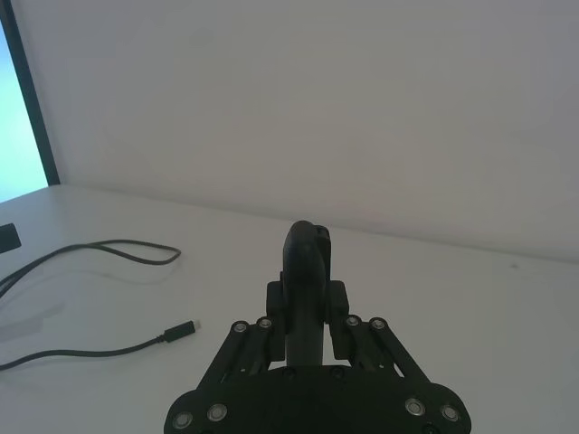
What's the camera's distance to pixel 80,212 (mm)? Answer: Approximately 612mm.
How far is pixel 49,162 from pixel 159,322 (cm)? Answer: Approximately 59.8cm.
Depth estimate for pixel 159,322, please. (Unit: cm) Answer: Approximately 40.5cm.
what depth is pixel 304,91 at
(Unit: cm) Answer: Approximately 56.4cm.
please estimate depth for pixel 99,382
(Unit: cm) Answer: Approximately 33.7cm.
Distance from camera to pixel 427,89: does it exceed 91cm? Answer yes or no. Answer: No.
